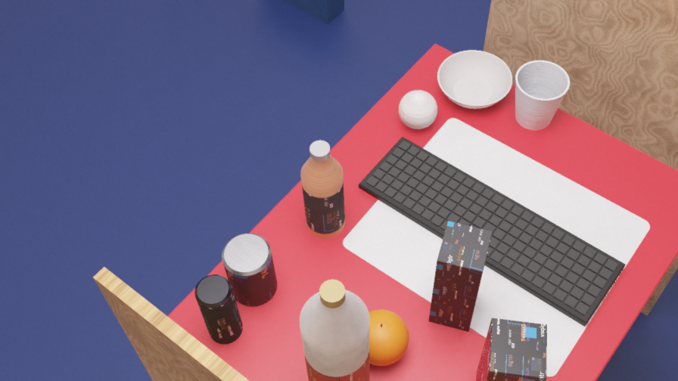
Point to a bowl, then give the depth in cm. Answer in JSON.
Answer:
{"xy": [474, 78], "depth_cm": 155.4}

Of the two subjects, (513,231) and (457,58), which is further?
(457,58)

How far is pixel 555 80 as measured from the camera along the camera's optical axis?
1.459 metres

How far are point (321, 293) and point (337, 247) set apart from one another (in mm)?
396

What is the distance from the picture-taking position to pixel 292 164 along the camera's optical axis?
99.20 inches

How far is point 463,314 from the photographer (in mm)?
1224

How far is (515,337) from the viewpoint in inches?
41.84

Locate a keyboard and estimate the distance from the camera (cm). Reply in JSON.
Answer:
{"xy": [514, 225], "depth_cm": 135.7}

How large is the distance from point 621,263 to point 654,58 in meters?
0.497

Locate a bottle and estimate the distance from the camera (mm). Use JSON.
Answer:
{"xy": [323, 192], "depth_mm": 1258}

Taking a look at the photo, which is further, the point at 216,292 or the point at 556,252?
the point at 556,252

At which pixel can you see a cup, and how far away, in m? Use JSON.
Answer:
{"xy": [539, 86], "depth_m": 1.488}

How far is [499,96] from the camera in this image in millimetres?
1508

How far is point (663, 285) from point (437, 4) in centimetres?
130.1

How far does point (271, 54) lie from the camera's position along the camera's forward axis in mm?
2783

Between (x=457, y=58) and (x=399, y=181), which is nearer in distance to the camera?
(x=399, y=181)

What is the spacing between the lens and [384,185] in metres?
1.406

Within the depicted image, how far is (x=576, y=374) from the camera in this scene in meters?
1.226

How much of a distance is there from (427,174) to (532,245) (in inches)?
8.50

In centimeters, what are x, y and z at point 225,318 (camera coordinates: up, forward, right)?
(-18.6, 119.8, -16.5)

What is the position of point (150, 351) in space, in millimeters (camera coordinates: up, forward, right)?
(-234, 1204, -274)
